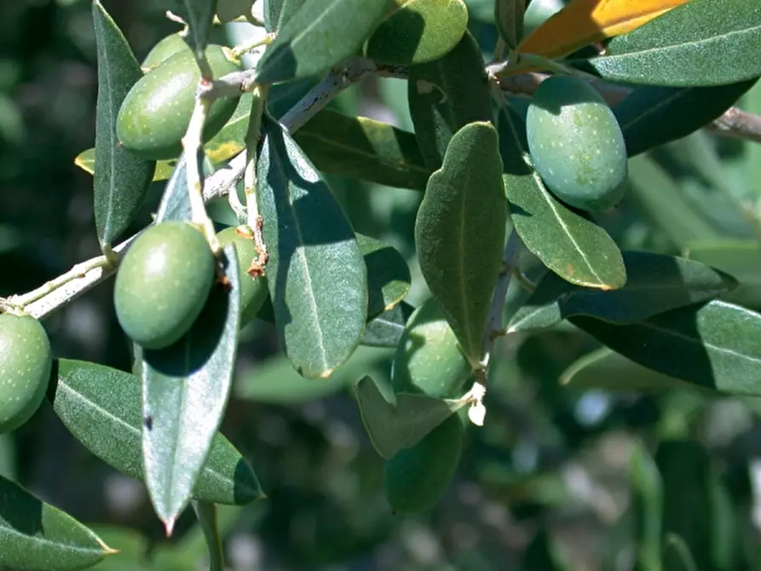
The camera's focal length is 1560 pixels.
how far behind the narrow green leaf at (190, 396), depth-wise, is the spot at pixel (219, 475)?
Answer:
roughly 2 inches
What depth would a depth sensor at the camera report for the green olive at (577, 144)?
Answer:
roughly 11 inches
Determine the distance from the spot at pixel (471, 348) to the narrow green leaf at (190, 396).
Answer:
roughly 3 inches
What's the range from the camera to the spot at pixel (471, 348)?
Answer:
roughly 12 inches
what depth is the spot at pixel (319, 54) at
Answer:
roughly 9 inches
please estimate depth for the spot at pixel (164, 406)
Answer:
roughly 10 inches
